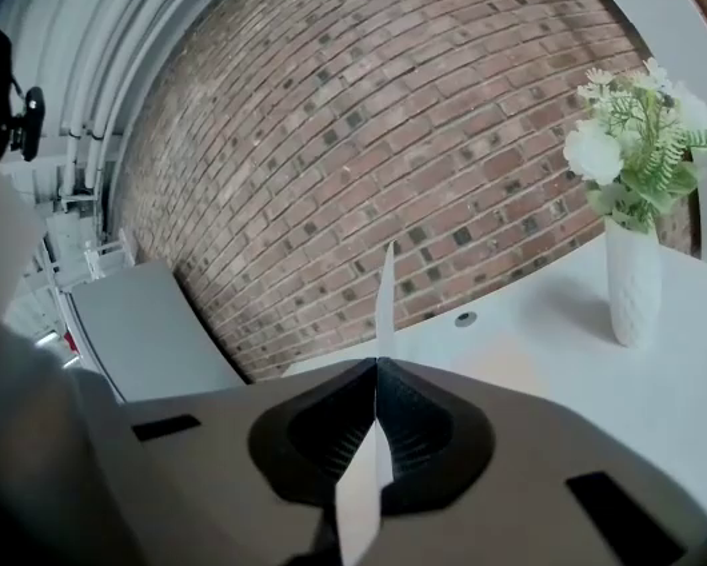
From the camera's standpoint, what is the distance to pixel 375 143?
440mm

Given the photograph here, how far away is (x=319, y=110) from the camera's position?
445mm

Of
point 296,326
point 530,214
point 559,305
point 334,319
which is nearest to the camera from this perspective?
point 559,305

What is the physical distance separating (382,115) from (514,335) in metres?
0.593

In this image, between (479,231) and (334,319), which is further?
(334,319)

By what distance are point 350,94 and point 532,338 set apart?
0.708 meters

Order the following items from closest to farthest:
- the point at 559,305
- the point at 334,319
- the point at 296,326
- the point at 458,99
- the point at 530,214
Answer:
1. the point at 559,305
2. the point at 458,99
3. the point at 530,214
4. the point at 334,319
5. the point at 296,326

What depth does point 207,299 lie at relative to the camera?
36.49 inches

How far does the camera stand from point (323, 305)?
2.246 feet

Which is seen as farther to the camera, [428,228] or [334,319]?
[334,319]

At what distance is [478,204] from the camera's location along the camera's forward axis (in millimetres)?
417

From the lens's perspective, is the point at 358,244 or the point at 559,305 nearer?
the point at 559,305

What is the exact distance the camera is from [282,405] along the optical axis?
6.0 cm

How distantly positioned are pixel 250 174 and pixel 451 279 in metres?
0.719

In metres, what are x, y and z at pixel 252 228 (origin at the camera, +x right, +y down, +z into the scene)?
(-0.357, -0.183, 0.665)

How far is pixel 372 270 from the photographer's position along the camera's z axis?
0.579m

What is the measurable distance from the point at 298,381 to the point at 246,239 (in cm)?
74.5

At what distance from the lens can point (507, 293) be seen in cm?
42.4

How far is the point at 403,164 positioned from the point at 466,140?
0.169 meters

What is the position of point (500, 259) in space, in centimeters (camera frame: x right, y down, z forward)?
(38.9, -5.5, 44.6)

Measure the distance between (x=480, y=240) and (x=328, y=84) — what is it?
603 mm

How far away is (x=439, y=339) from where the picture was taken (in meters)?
0.456

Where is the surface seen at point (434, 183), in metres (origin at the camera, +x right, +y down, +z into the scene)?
(0.196, -0.245, 0.434)
